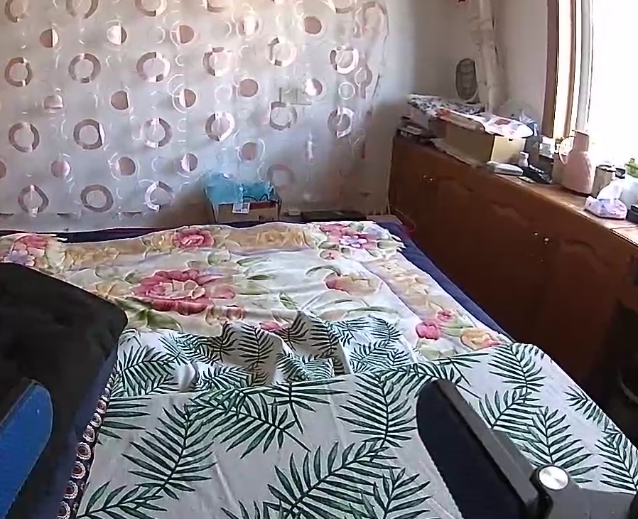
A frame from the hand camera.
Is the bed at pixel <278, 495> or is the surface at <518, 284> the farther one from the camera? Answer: the surface at <518, 284>
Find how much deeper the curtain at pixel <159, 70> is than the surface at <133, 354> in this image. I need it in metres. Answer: approximately 1.01 m
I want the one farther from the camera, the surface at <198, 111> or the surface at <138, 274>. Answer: the surface at <198, 111>
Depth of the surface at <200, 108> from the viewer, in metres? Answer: approximately 1.83 m
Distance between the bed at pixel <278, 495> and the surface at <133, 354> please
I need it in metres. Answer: approximately 0.47 m
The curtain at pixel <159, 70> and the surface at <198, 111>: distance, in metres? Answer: approximately 0.26 m
